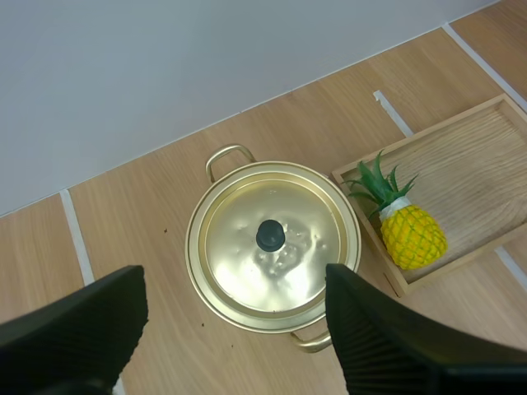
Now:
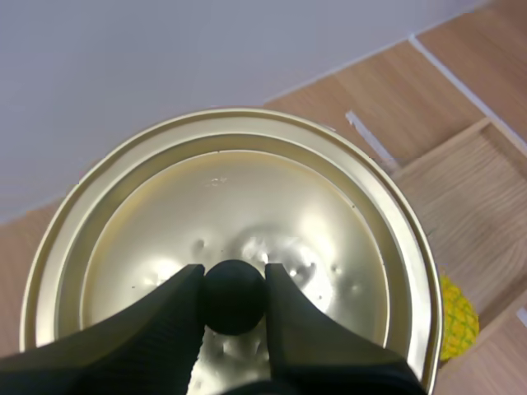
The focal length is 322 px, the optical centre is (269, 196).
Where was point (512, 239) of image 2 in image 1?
[507, 197]
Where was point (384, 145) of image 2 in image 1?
[403, 118]
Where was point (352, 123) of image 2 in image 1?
[377, 100]
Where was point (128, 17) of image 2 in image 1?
[210, 26]
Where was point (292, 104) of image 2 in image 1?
[329, 85]
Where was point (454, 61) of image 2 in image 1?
[484, 44]
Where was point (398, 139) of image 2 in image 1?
[417, 113]
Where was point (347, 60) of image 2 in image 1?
[380, 48]
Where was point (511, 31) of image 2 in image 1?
out of view
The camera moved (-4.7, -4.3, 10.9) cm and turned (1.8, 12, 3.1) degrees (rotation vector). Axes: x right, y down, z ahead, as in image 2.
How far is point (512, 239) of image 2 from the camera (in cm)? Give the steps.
Match in image 1: (507, 197)
Lens distortion: small
Corrected for the turn = (507, 197) rotated by (-1.8, -12, -3.1) degrees = (416, 197)
Shift in x = 416 − 512 = -96 px
Pixels from centre = 416 − 269 = 147 px
Depth = (focal length × move right − pixels from centre × move ahead) ÷ shift = (322 × (-4.7) − 147 × 10.9) ÷ (-96) = (-1513.4 − 1602.3) ÷ (-96) = -3115.7 ÷ (-96) = 32.5 cm
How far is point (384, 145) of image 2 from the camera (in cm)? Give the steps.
Match in image 1: (403, 118)
Lens distortion: small
Corrected for the turn = (403, 118) rotated by (-1.8, -12, -3.1) degrees = (325, 128)
Shift in x = 325 − 384 = -59 px
Pixels from centre = 325 − 269 = 56 px
Depth = (focal length × move right − pixels from centre × move ahead) ÷ shift = (322 × (-4.7) − 56 × 10.9) ÷ (-59) = (-1513.4 − 610.4) ÷ (-59) = -2123.8 ÷ (-59) = 36.0 cm
